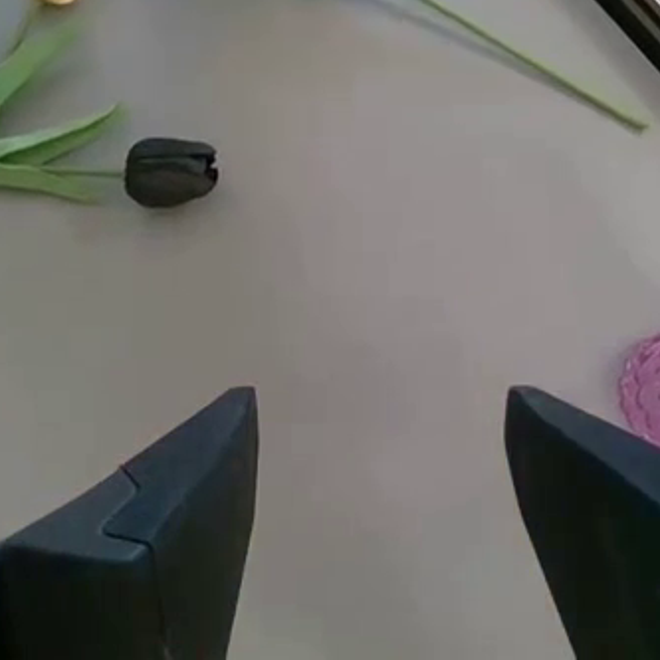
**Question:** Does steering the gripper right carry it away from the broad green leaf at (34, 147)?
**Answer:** yes

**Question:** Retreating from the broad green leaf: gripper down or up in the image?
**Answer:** down

